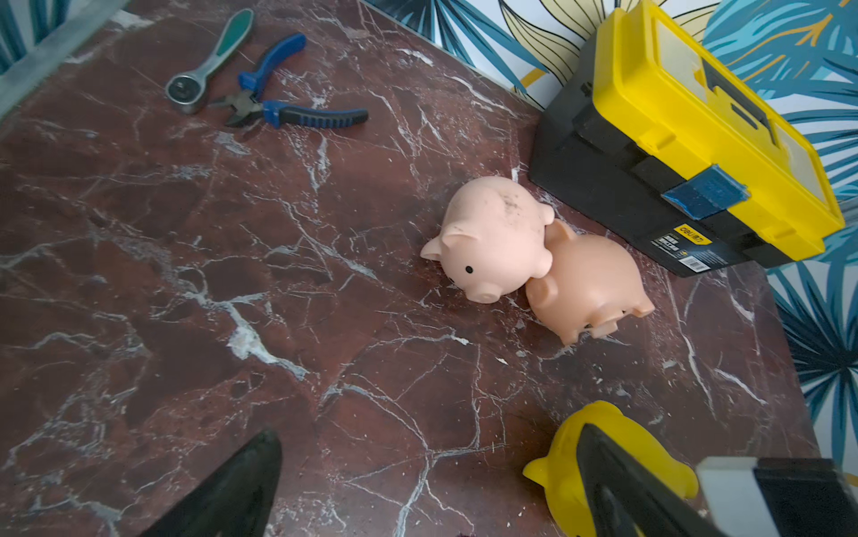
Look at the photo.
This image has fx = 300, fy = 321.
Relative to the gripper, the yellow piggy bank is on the right.
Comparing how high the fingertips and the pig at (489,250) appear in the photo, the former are lower.
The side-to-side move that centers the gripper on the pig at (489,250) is 54 mm right.
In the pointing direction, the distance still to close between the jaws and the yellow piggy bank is 103 mm.
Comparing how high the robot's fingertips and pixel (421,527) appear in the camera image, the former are higher.
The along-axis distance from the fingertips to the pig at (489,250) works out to 176 mm.
